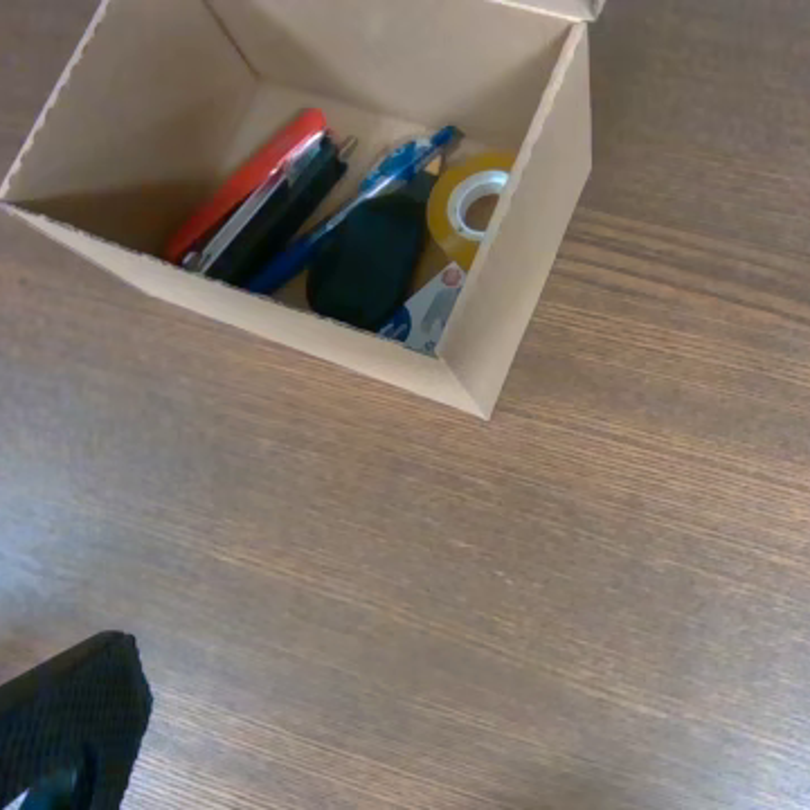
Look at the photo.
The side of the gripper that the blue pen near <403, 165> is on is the left.
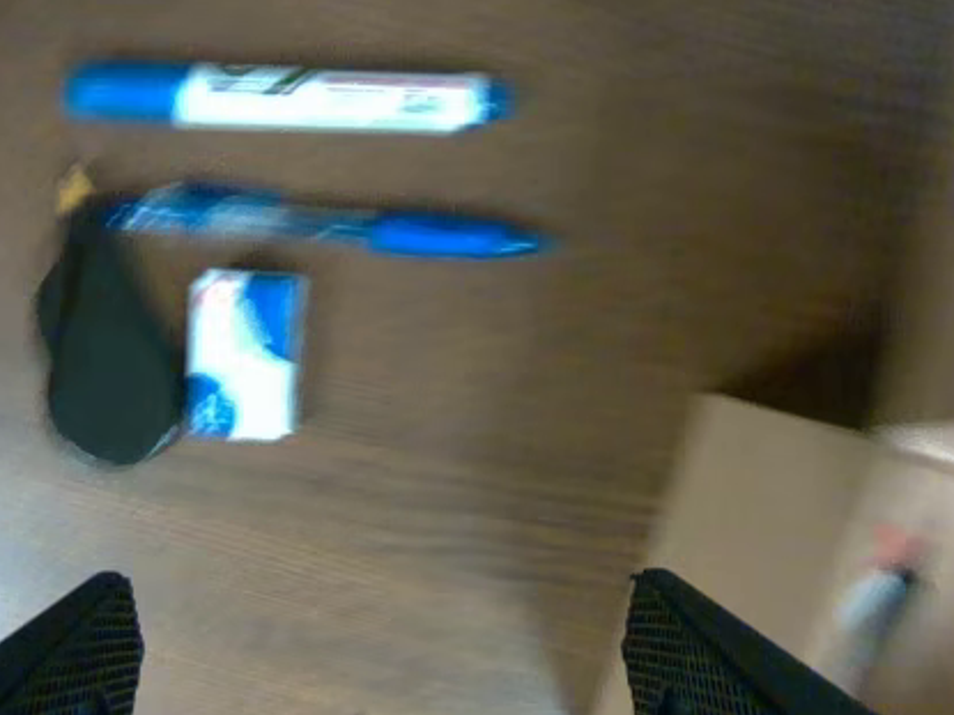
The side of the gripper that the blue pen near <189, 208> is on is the left.
